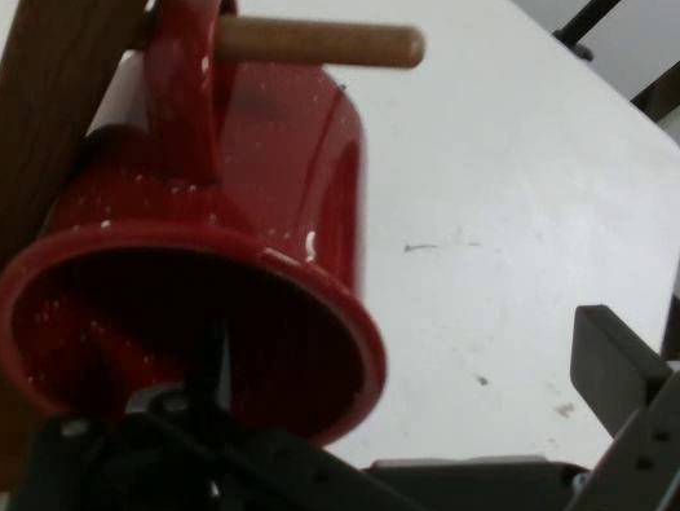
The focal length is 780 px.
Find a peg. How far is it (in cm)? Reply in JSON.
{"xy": [317, 42], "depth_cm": 16.4}
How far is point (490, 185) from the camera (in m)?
0.44
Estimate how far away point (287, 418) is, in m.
0.22
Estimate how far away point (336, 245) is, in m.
0.18
